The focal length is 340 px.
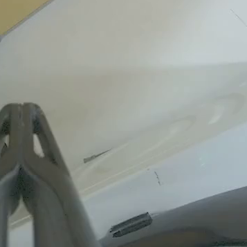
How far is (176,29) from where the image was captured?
104.1 cm

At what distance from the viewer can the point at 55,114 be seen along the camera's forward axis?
1.130 metres

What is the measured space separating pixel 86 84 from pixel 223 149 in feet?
2.142

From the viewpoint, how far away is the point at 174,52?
1.050 meters

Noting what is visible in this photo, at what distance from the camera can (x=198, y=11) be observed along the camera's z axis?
102.7cm

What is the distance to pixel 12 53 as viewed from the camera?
114.7 cm

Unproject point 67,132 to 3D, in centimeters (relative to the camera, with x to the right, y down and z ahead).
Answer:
(-18.4, 3.2, 112.9)

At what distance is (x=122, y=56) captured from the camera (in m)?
1.078

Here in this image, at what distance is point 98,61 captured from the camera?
1.094 m

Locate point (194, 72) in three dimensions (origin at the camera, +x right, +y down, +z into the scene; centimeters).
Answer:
(19.1, -14.4, 103.2)

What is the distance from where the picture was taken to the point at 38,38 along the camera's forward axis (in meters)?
1.123

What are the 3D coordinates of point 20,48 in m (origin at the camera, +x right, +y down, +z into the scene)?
(-0.355, -0.264, 1.138)

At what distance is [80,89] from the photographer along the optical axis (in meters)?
1.116
